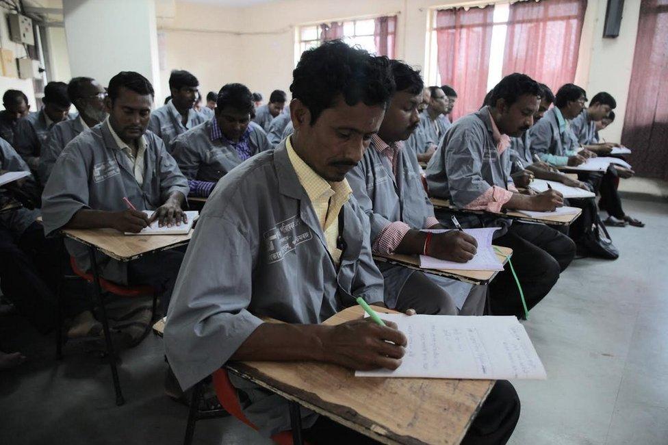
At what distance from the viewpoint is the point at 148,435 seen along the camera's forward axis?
1.74 metres

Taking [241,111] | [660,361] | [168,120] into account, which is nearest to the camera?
[660,361]

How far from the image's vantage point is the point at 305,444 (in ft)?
3.47

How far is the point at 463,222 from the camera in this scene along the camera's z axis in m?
2.62

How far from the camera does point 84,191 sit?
2.08m

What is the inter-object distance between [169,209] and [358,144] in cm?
128

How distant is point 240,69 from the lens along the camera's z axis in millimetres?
10203

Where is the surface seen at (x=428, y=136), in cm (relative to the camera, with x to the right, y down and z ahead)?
(118, -107, 561)

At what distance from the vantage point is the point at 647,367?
7.38 ft

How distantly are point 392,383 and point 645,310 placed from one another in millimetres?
2823

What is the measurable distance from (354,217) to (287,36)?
8979mm

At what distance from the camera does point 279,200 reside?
105 centimetres

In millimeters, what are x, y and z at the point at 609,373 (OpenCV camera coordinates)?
(1346, 737, 2199)

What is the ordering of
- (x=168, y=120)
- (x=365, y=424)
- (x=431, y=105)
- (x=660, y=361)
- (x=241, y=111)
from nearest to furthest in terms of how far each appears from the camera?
(x=365, y=424) → (x=660, y=361) → (x=241, y=111) → (x=168, y=120) → (x=431, y=105)

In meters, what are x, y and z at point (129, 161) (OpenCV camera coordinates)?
(-1.05, -0.31, 2.31)

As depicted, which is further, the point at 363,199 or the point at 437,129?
the point at 437,129

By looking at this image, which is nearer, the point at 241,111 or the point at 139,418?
the point at 139,418

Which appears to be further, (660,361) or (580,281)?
(580,281)

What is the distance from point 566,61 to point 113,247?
678cm

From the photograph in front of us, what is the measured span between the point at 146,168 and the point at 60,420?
1245 millimetres

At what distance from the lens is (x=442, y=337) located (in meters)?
0.95

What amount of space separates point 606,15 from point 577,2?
435 millimetres

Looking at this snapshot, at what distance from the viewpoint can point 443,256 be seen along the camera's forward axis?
1.65 metres
